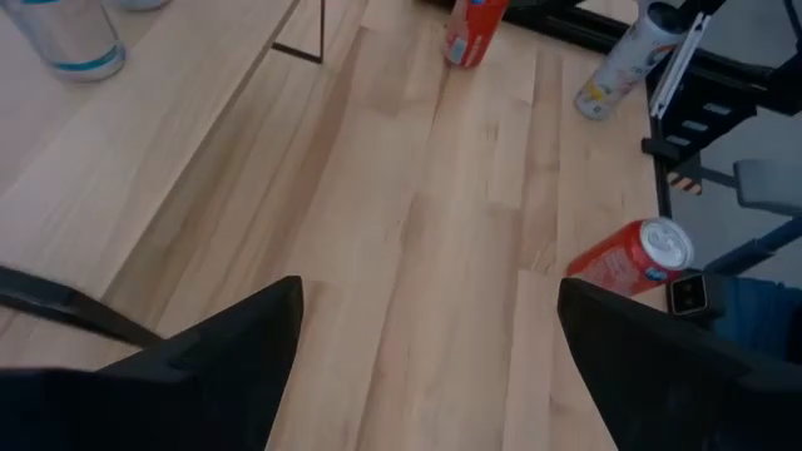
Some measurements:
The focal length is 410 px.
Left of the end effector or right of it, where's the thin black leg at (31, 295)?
left
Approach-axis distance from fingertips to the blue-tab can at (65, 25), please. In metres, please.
Around 0.192 metres forward.
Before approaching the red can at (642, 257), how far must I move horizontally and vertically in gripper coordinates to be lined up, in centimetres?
In the gripper's own frame, pointing the fingers straight at the red can at (642, 257) calls for a shift of 20.9 centimetres to the right and 9.6 centimetres down.
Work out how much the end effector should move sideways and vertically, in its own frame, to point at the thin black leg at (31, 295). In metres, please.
Move 0.202 metres to the left and 0.047 metres down.
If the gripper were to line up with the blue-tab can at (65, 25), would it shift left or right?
Left, I think.
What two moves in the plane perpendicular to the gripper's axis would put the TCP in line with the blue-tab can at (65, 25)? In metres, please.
The alignment correction needed for the blue-tab can at (65, 25) in the gripper's frame is 0.230 metres to the left and 0.091 metres up.
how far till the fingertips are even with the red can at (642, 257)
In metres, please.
Still 0.246 metres.
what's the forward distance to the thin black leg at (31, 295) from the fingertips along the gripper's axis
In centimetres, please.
8.5 centimetres along the approach axis.
